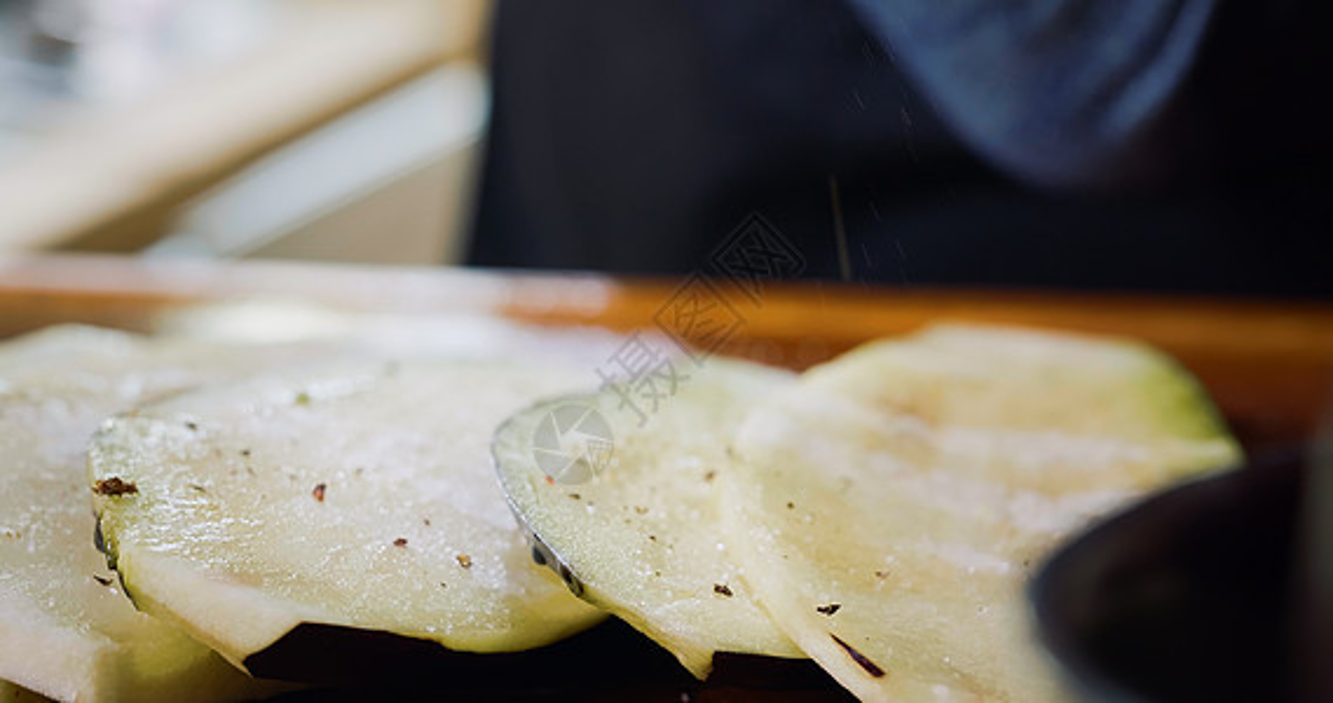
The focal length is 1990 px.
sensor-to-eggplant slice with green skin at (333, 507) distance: 35.1 cm.
